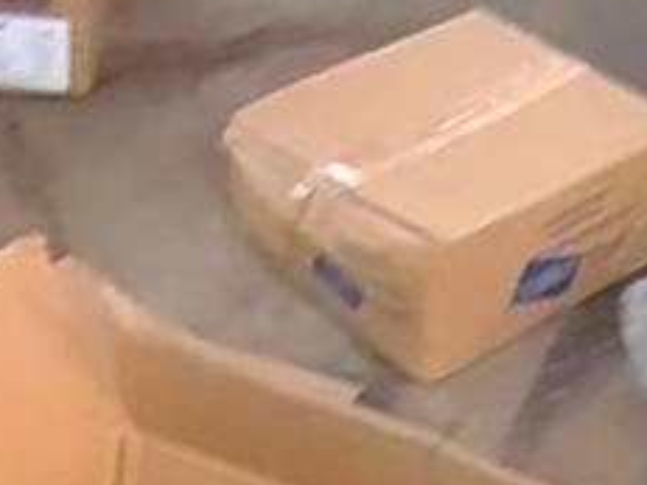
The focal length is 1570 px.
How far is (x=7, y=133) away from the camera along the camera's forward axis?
1.604m

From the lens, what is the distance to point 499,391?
1.303m

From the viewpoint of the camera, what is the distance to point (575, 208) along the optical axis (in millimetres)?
1308

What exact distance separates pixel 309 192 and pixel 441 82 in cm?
15.3

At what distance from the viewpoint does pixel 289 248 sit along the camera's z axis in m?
1.377

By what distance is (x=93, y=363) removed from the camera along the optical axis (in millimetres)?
975

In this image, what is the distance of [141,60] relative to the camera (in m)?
1.721

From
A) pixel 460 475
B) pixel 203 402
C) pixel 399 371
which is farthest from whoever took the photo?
pixel 399 371

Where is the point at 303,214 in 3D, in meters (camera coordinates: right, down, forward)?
(-0.017, -0.024, 1.349)

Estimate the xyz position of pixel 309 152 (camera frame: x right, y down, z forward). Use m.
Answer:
(-0.012, -0.080, 1.397)

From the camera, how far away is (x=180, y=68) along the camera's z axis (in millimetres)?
1702

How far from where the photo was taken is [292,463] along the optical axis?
37.34 inches

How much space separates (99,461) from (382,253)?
36.2 cm

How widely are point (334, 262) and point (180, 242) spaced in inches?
7.67

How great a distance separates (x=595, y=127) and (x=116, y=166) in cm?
49.6

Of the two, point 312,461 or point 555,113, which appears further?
point 555,113

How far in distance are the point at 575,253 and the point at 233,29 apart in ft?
1.941

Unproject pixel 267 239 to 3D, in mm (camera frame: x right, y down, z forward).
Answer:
(-49, -3, 1380)

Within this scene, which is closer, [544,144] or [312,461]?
[312,461]

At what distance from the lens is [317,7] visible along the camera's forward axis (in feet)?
5.937

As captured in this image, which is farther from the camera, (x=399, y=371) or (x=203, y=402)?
(x=399, y=371)

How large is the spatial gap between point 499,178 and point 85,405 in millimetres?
456

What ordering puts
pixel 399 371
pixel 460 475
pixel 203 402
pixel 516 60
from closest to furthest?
pixel 460 475, pixel 203 402, pixel 399 371, pixel 516 60
